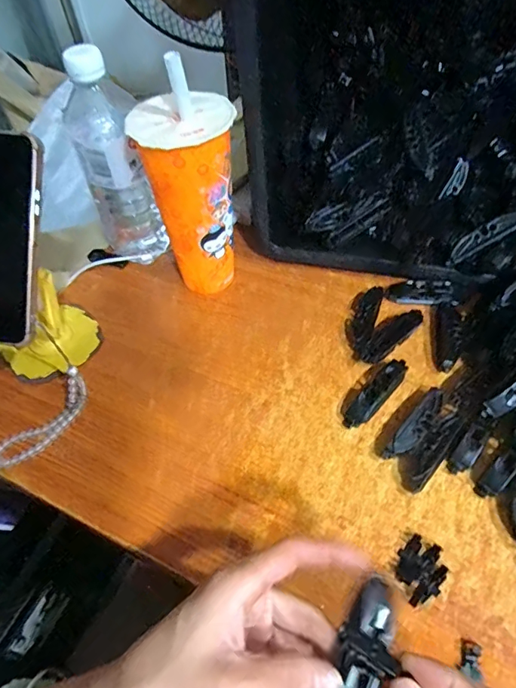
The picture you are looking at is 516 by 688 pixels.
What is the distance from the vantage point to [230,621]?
0.23 m

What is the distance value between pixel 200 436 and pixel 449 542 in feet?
0.68

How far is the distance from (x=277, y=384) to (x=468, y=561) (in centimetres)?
20.1

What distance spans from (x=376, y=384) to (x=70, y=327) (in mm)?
310

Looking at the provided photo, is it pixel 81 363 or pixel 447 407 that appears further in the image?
pixel 81 363

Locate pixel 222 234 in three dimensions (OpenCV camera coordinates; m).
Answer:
(-0.034, -0.105, 0.456)

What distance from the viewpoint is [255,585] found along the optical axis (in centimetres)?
23.5

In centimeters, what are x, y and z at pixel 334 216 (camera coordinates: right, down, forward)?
(7.8, -13.0, 48.1)

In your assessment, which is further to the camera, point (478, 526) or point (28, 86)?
point (28, 86)

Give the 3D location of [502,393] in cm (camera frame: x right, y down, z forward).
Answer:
(19.2, 3.9, 37.0)

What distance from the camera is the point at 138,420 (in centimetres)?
41.9

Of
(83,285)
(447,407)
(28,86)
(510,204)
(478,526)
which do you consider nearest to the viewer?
(478,526)

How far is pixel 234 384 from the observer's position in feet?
1.43

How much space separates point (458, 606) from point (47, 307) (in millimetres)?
415

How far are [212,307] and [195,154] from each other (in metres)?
0.17

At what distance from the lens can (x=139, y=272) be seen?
0.53 meters

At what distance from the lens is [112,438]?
0.41 meters

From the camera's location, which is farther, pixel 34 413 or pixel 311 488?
pixel 34 413

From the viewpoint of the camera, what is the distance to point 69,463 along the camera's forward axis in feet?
1.30

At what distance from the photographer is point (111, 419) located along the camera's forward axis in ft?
1.38

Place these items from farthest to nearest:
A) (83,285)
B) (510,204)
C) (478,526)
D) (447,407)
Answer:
(83,285) > (510,204) > (447,407) > (478,526)

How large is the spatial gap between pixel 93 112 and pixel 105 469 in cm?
34.3

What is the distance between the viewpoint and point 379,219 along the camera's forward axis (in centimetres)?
48.8
